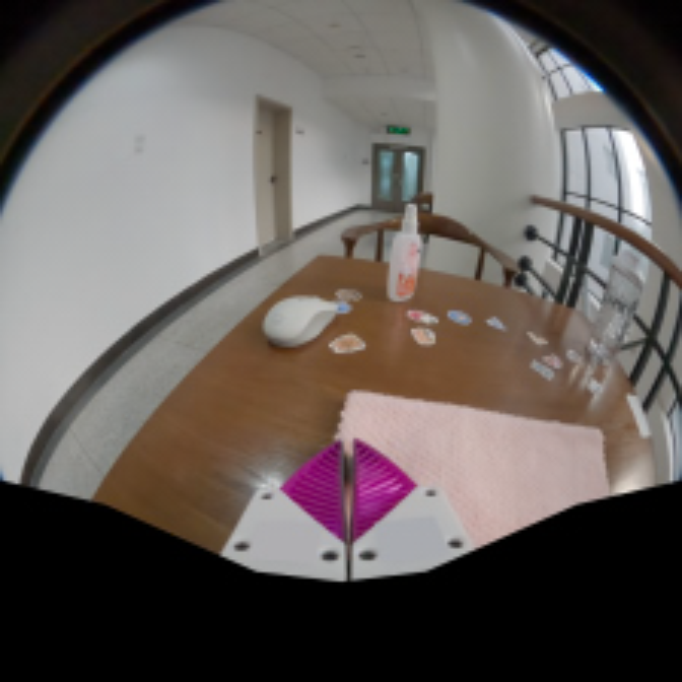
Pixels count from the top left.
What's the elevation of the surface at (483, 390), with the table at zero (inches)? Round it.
Approximately 0 in
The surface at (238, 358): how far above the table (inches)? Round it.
Approximately 0 in
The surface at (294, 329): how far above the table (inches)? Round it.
Approximately 1 in
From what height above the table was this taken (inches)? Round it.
Approximately 7 in
